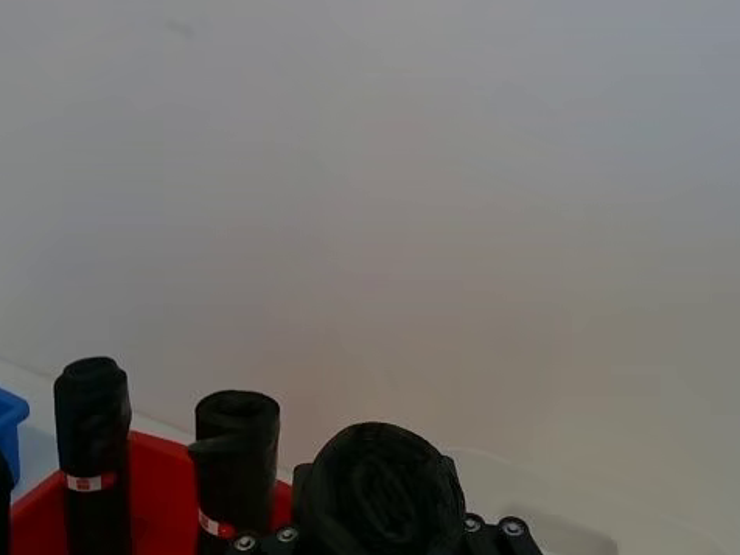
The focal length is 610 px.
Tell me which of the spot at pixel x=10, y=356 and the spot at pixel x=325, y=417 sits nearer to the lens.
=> the spot at pixel x=325, y=417
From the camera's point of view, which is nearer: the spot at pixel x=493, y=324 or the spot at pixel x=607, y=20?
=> the spot at pixel x=607, y=20
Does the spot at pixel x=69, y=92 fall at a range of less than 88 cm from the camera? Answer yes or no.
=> yes
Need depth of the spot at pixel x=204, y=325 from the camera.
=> 51.9 cm
